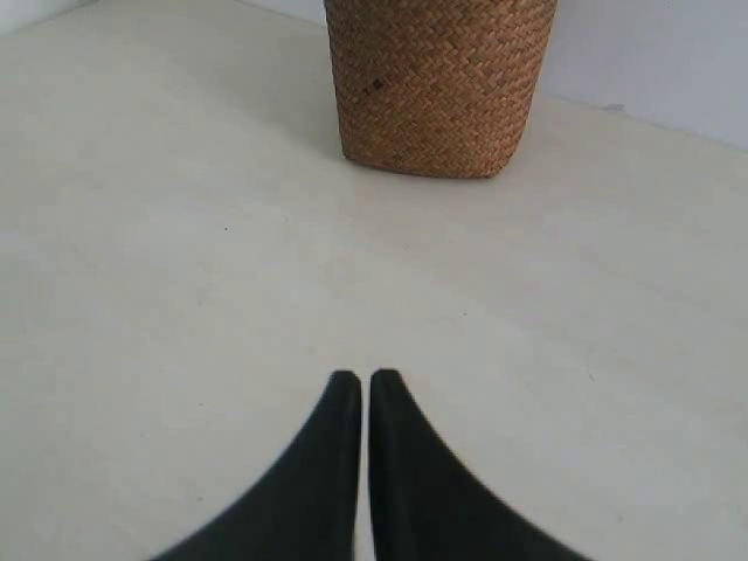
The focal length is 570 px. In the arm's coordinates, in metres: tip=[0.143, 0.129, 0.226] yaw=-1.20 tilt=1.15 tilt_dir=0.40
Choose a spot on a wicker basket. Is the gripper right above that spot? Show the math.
Wicker basket: at (435, 76)
Going straight down, the gripper lands: below the picture
Error right in the picture: about 0.050 m
Error up in the picture: about 0.396 m
Picture right, in the arm's axes = (cos(yaw), sin(yaw)) = (cos(-1.20), sin(-1.20)) = (0.362, -0.932)
Picture up, in the arm's axes = (-sin(yaw), cos(yaw)) = (0.932, 0.362)
Move = error right * picture right + error up * picture up = 0.050 * (0.362, -0.932) + 0.396 * (0.932, 0.362) = (0.387, 0.097) m
New position = tip + move = (0.143, 0.129) + (0.387, 0.097) = (0.530, 0.226) m
Length of the move = sqrt(0.387^2 + 0.097^2) = 0.399 m
Lined up (within 0.02 m)? 0.399 >= 0.02, so no
